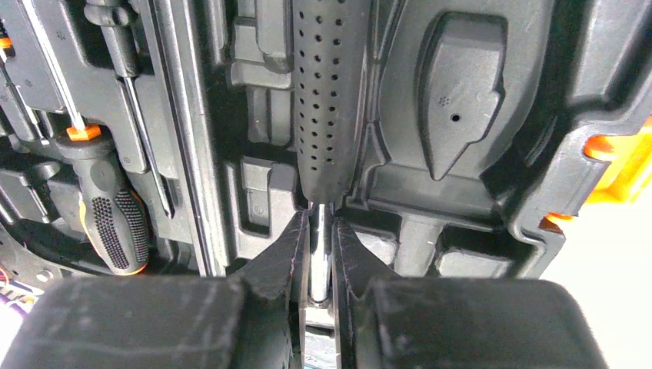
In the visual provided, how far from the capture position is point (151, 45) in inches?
4.62

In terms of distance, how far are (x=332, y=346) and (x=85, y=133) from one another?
0.212m

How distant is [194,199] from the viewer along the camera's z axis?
158 mm

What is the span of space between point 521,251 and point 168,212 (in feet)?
0.566

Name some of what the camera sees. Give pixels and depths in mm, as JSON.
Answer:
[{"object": "hammer", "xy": [330, 92], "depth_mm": 91}]

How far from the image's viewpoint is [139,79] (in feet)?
0.447

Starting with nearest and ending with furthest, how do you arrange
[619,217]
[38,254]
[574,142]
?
[574,142], [619,217], [38,254]

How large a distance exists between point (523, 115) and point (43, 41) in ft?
0.636

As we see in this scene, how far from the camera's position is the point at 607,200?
0.135 meters

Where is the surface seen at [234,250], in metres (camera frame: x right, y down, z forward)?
(-0.049, 0.034, 0.176)

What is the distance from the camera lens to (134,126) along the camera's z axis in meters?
0.150

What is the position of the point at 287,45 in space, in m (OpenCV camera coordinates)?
(-0.014, -0.048, 0.113)

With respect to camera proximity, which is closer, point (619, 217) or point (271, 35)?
point (271, 35)

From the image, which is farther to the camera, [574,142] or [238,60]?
[238,60]

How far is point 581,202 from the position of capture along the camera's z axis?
113 millimetres

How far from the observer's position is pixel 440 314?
0.032 metres

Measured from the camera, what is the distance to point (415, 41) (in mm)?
119

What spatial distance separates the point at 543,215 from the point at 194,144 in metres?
0.138
